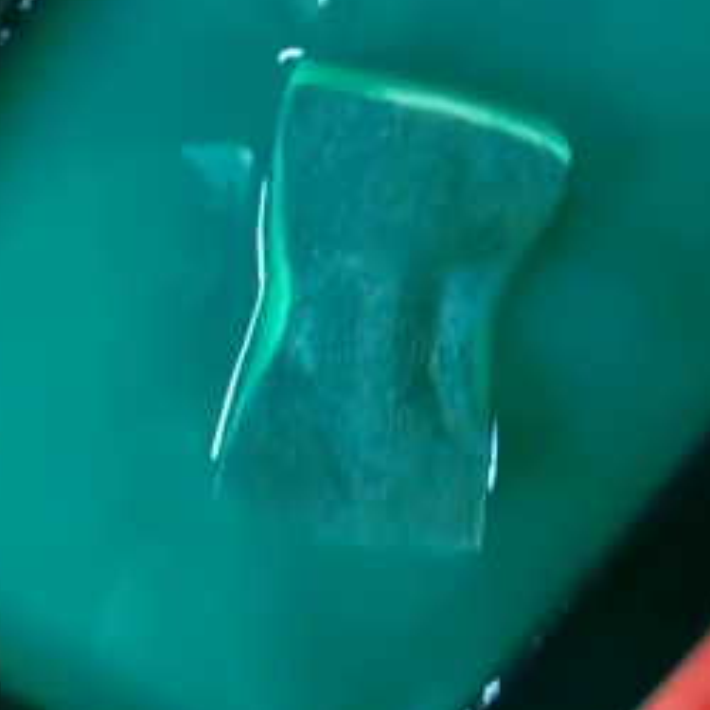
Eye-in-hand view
Reading the photo left to right like a line of English text, do you come to the dark green tray near (69, 143) after or before the photo's centre?
before

Which vertical line of a 3x3 composition grid lies closer to the dark green tray near (69, 143): right or left?
left

